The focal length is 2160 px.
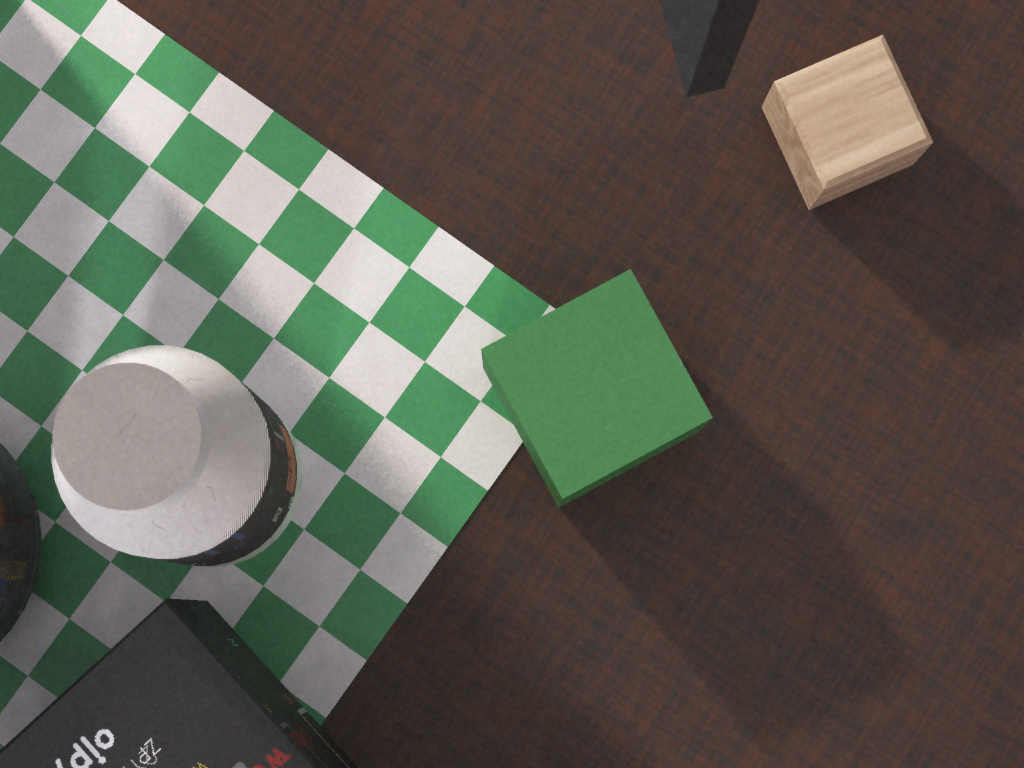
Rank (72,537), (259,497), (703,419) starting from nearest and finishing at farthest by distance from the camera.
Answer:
1. (259,497)
2. (703,419)
3. (72,537)

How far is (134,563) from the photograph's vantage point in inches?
21.99

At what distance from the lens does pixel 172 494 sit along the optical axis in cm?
43.5

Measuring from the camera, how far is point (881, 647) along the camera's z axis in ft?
1.827

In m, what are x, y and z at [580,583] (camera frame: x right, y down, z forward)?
(0.018, 0.052, 0.559)

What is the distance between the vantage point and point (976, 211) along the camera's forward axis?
56.9 centimetres

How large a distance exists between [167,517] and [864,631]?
0.196 metres

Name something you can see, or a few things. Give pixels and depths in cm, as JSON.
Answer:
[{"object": "block", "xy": [846, 122], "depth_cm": 54.1}]

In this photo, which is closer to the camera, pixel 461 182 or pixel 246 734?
pixel 246 734

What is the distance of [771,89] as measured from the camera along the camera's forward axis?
550 millimetres

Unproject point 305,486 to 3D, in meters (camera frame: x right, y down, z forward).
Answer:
(-0.054, 0.027, 0.561)

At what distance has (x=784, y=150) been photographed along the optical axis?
56.6 centimetres

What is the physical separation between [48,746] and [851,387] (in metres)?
0.223

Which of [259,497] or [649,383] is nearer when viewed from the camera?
[259,497]

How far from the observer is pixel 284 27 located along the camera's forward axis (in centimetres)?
57.4

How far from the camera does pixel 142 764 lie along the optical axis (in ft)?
1.592

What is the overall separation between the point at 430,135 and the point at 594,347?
0.280ft

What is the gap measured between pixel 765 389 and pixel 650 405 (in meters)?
0.054
